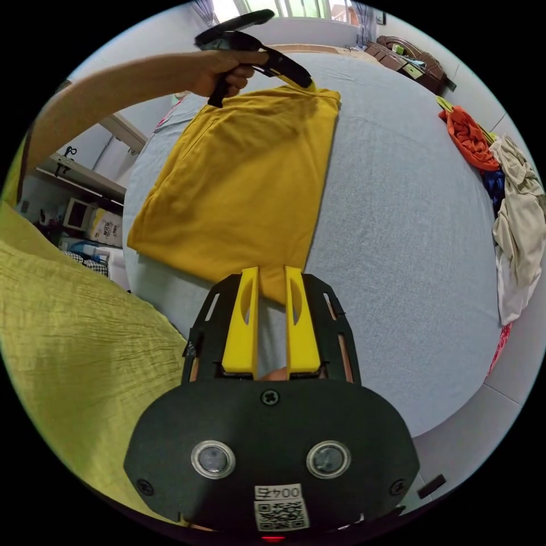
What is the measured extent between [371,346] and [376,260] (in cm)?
14.3

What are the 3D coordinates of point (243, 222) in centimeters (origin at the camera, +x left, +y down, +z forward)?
(5.2, -9.1, 25.0)

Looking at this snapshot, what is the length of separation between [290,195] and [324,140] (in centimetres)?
15.4

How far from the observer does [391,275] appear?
0.738ft

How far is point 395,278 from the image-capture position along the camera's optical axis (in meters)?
0.223

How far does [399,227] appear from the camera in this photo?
0.731 ft

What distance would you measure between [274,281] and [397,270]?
210 mm

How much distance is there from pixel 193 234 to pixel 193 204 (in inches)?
2.51

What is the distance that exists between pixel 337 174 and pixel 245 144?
0.652 feet

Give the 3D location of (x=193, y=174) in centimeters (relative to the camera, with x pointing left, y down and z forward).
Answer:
(17.4, -22.0, 27.4)

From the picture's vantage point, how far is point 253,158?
0.839ft

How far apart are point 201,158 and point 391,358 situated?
1.817 feet

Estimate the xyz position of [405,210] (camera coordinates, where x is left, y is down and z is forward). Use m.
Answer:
(-0.243, -0.126, 0.220)

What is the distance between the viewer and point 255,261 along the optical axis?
248 millimetres

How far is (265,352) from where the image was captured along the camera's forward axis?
244 mm

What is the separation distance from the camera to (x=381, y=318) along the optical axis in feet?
0.737

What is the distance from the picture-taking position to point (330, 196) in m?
0.249

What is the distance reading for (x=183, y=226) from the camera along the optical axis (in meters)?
0.267
